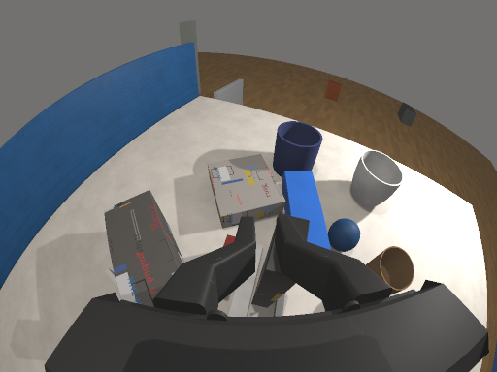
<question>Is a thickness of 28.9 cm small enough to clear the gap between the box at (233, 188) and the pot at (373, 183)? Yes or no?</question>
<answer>No.</answer>
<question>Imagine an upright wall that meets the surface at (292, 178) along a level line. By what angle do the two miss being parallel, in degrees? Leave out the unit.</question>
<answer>90</answer>
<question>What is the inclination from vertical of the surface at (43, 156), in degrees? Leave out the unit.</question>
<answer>0</answer>
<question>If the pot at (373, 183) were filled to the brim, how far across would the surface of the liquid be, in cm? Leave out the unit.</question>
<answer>9.5</answer>
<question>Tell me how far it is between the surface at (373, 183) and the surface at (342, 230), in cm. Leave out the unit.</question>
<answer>11.6</answer>
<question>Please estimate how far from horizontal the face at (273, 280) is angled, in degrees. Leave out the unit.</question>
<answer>90</answer>
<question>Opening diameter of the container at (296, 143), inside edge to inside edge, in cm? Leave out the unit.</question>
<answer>8.4</answer>
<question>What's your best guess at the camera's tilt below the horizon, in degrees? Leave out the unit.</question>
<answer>49</answer>
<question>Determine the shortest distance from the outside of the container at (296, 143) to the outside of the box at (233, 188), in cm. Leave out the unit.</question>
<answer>2.7</answer>
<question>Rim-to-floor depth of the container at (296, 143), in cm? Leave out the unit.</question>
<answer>8.9</answer>
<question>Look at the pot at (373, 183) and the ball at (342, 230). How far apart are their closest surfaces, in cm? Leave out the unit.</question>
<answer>7.5</answer>
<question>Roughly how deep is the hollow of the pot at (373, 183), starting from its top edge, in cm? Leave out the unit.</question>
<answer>8.5</answer>
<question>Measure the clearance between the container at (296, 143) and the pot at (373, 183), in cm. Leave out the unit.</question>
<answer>8.5</answer>
